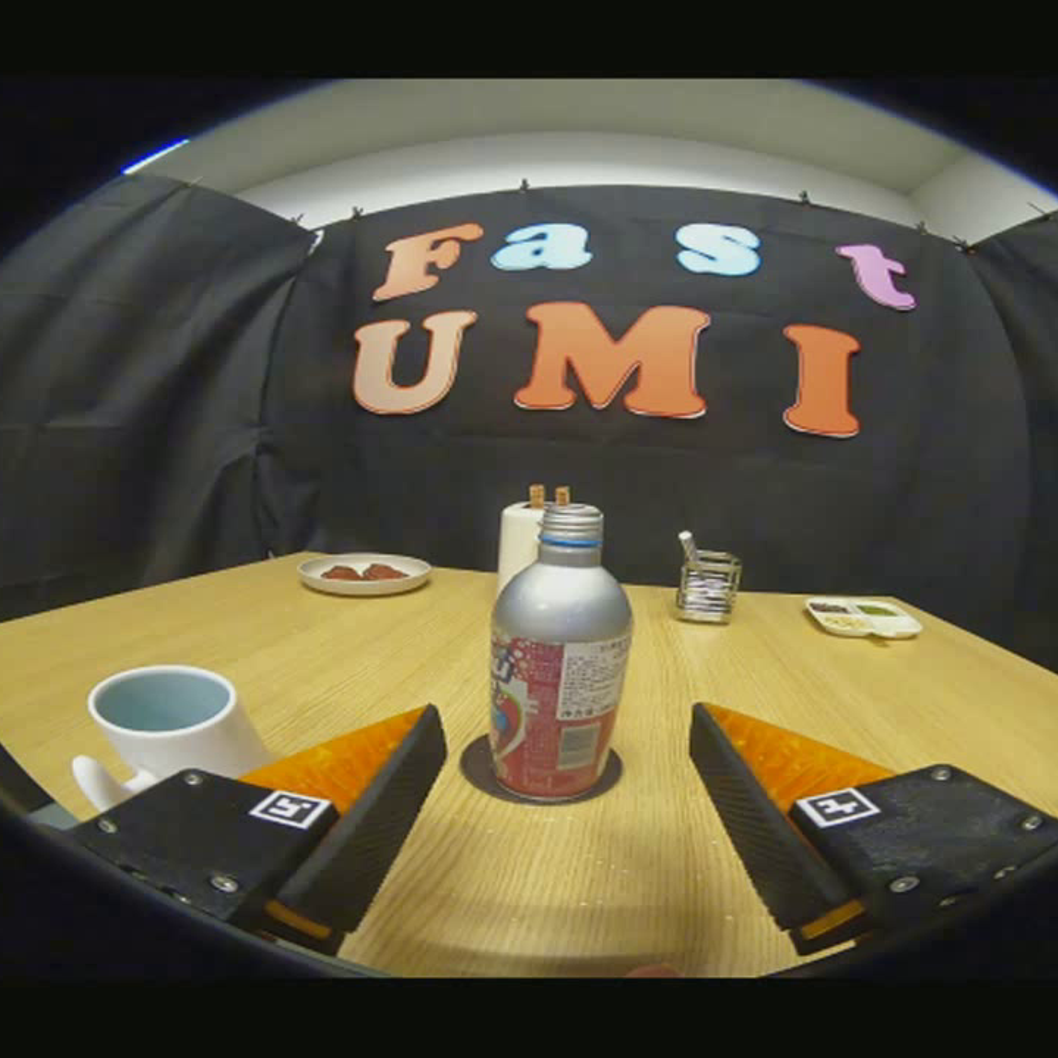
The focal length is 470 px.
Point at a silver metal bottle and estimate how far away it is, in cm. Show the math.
Location: (560, 661)
Endpoints: (491, 651), (627, 653)
Size in pixels = √((627 - 491)² + (653 - 651)²) = 136 px
Actual size ≈ 6.9 cm
Depth = focal length · actual size / size in pixels = 470 · 6.9 / 136 = 23.8 cm
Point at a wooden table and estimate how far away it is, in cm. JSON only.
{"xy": [515, 882], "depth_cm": 15.9}
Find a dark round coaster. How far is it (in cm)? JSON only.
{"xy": [479, 770], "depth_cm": 26.1}
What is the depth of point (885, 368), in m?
0.734
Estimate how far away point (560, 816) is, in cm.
21.8
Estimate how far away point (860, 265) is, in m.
0.714
